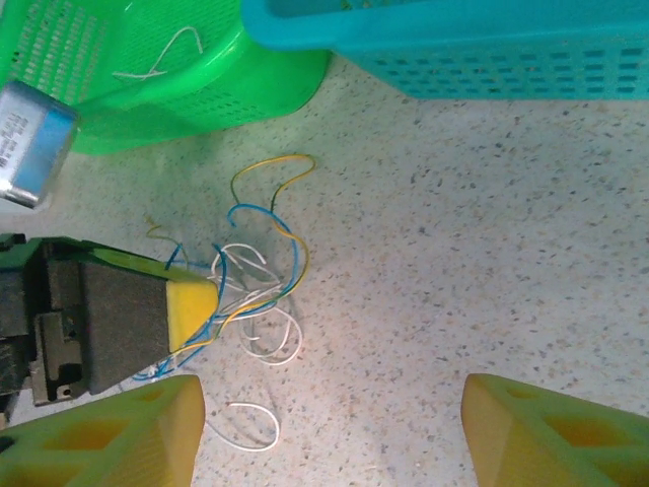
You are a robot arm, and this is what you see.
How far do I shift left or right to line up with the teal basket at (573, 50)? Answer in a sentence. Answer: Lining my fingers up with the teal basket at (573, 50) takes a sideways move of 3.2 in to the right.
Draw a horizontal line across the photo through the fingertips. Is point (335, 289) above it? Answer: Yes.
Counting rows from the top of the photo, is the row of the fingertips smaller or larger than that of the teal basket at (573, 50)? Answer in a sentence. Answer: The row number is larger for the fingertips.
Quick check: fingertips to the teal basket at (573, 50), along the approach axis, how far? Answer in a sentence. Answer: To be level with the teal basket at (573, 50), the gripper must still advance 3.2 in.
